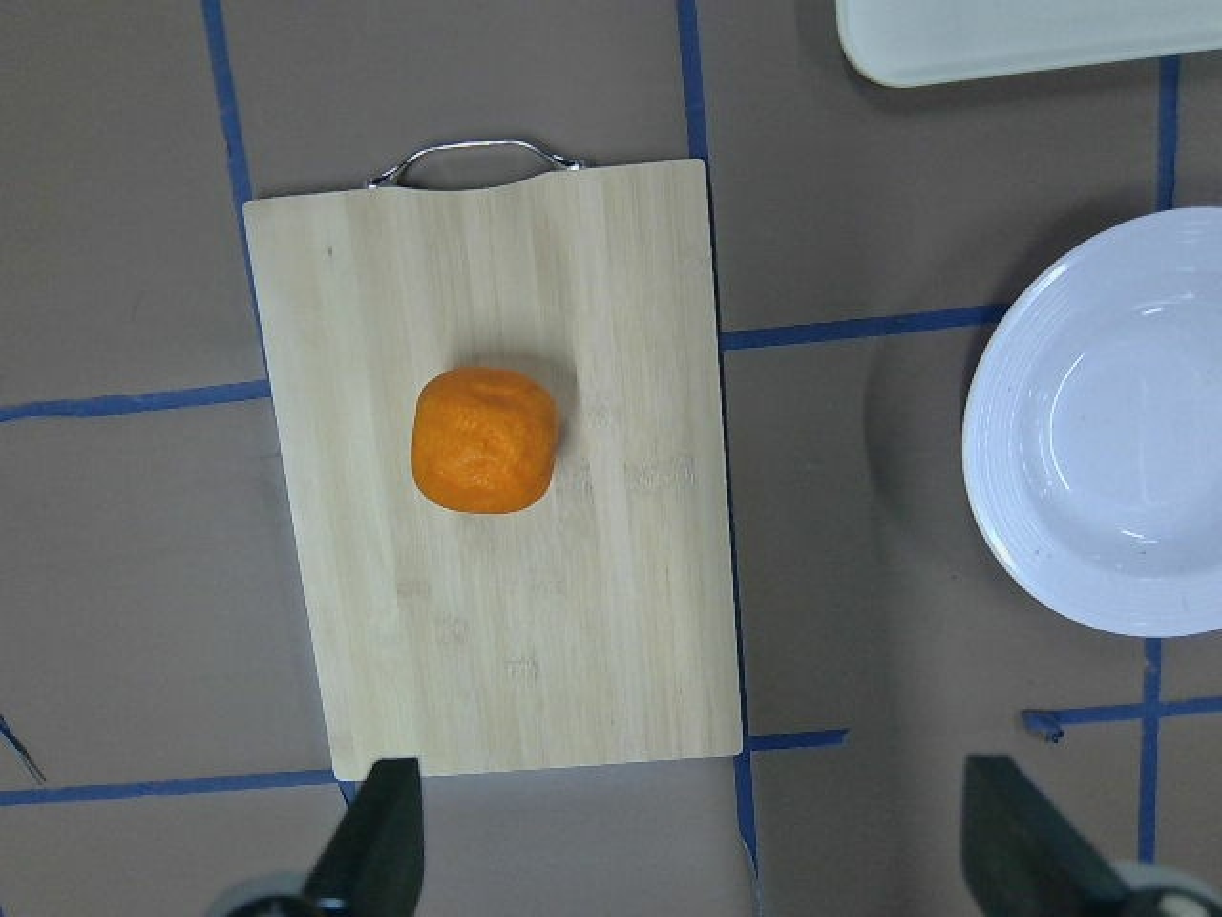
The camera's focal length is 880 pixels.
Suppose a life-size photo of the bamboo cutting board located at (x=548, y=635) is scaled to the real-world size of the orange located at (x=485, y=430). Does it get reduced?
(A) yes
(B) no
A
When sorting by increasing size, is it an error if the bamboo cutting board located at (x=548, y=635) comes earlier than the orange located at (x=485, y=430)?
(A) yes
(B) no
A
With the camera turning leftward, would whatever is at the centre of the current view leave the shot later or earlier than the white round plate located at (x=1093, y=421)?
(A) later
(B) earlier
A
